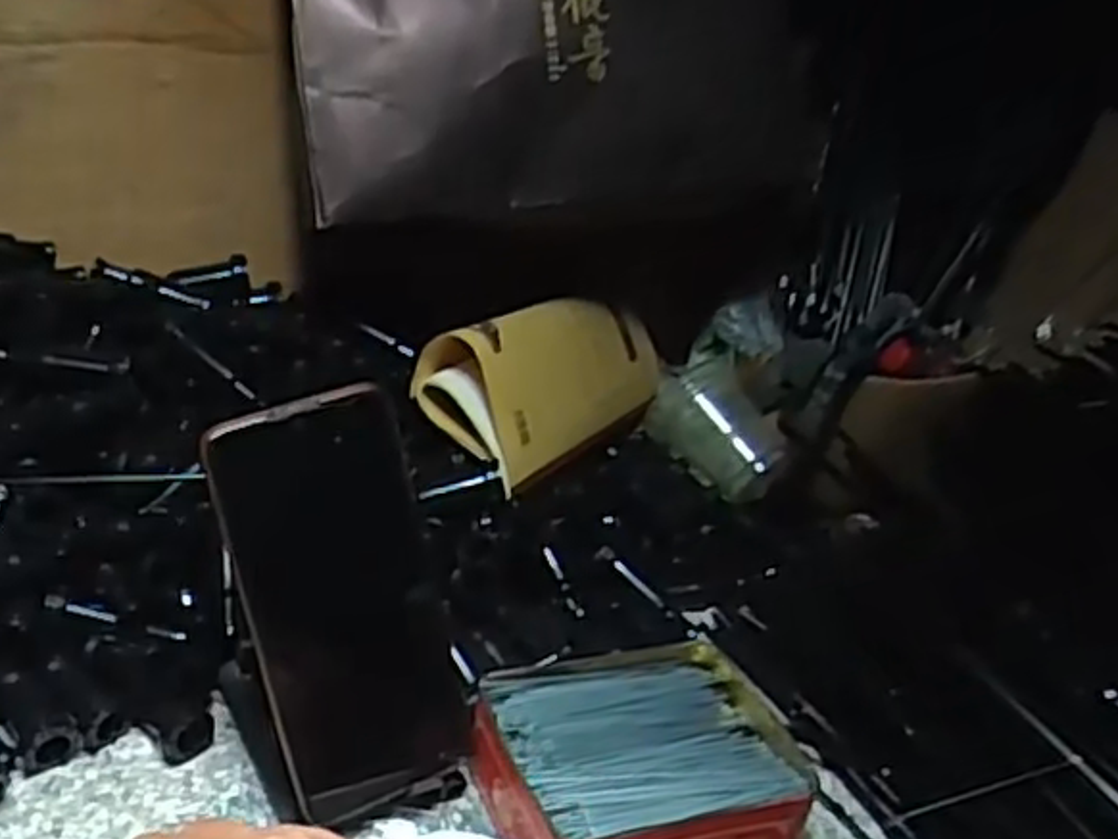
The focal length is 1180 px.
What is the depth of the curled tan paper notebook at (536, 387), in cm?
69.6
